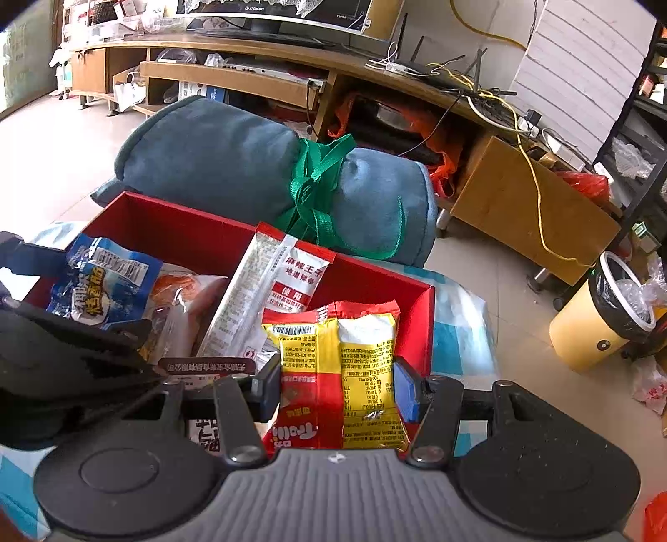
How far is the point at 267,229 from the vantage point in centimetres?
22.2

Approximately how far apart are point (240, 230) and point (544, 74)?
1042mm

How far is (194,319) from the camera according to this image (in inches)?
8.28

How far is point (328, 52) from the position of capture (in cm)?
67.8

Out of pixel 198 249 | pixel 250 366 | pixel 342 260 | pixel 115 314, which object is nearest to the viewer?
pixel 115 314

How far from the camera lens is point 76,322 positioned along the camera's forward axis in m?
0.086

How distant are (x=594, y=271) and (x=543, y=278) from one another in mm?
215

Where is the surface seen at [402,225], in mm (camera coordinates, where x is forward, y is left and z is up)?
(301, -66, 63)

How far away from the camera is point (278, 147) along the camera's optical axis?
1.033 ft

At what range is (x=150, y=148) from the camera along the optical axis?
0.794ft

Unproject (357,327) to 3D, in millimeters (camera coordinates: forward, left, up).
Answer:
(139, -9, -17)

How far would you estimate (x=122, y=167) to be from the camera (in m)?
0.236

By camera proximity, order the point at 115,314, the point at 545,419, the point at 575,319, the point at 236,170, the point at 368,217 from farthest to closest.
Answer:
the point at 575,319
the point at 368,217
the point at 236,170
the point at 115,314
the point at 545,419

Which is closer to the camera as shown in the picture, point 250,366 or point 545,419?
point 545,419

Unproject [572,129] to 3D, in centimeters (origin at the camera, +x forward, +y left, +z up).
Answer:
(69.1, -77.4, 52.3)

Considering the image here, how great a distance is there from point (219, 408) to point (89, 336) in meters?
0.062

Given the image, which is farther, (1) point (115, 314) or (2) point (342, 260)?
(2) point (342, 260)

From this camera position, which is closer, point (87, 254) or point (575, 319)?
point (87, 254)

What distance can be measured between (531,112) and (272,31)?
0.863m

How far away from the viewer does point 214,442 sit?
0.539 feet

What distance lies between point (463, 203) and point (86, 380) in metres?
0.777

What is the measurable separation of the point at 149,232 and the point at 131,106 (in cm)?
104.8

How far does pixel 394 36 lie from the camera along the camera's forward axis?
2.273 ft
